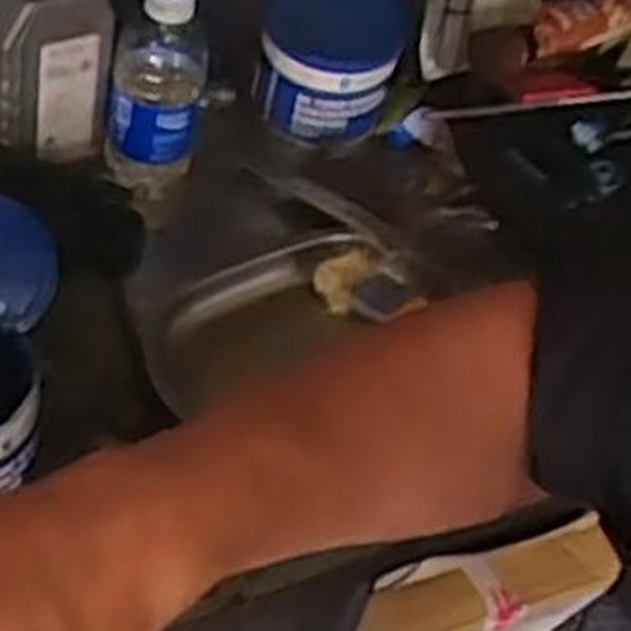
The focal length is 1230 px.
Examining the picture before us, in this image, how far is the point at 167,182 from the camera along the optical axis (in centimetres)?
87.0

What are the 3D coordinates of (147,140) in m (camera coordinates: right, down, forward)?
(-0.115, -0.119, 0.840)

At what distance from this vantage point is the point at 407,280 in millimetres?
843

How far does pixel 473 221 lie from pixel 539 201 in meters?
0.07

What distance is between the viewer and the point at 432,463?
1.430ft

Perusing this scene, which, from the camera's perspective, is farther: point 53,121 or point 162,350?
point 53,121

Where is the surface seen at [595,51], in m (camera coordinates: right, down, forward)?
(0.205, -0.195, 0.956)

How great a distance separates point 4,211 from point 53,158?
91 mm

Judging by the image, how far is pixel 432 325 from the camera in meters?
0.44

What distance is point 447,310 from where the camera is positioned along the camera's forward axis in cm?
44.4

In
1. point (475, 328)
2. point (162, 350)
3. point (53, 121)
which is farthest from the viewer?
point (53, 121)

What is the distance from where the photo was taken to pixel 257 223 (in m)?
0.91

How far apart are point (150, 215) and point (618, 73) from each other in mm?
361

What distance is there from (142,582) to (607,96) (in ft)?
2.28

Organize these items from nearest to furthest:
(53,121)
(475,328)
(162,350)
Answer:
(475,328)
(162,350)
(53,121)

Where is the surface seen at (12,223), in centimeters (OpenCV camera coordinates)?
(-19.6, -6.0, 78.4)

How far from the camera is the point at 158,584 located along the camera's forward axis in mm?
333

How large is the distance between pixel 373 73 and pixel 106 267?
9.05 inches

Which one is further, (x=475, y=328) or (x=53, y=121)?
(x=53, y=121)

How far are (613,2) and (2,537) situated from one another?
76.3 centimetres

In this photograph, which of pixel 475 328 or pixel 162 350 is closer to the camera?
pixel 475 328

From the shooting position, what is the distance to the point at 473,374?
1.437 ft

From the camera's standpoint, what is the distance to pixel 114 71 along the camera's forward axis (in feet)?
2.68
